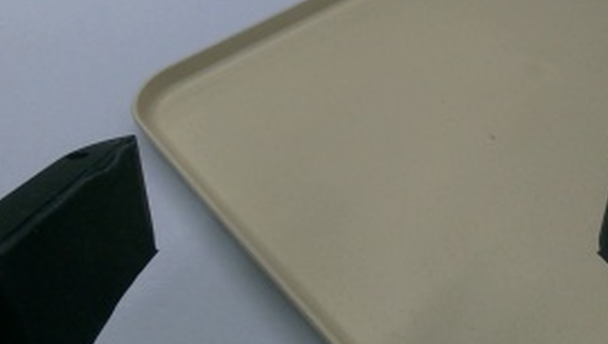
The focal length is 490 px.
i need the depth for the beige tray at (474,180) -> 213 millimeters
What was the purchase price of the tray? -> The price of the tray cannot be determined from the photo.
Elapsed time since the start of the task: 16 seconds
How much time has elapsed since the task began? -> 16 seconds
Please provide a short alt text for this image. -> A beige tray on a pale surface, seen between dark gripper fingers.
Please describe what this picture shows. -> The picture shows part of a beige tray with a rounded corner and a raised rim resting on a pale surface, with dark gripper fingers visible at the left and right edges.
